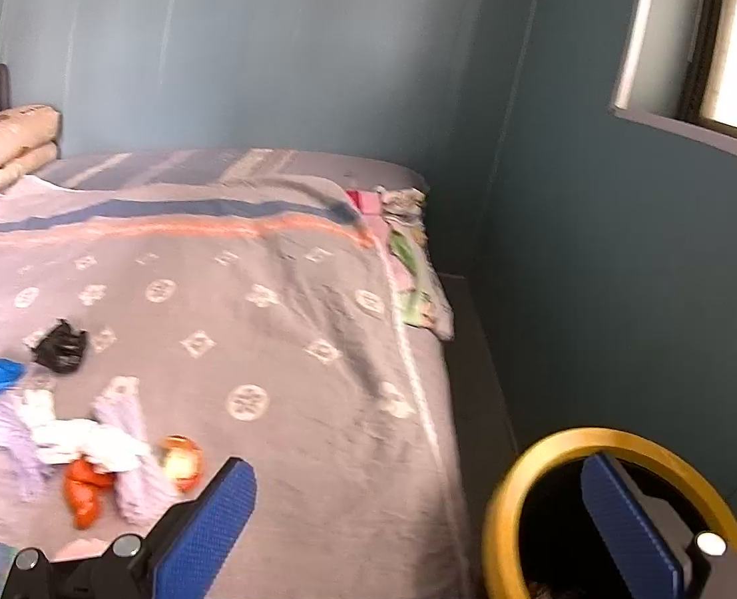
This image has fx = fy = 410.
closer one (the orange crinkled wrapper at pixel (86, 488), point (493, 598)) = Point (493, 598)
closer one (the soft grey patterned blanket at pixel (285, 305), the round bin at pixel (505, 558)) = The round bin
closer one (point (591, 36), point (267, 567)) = Point (267, 567)
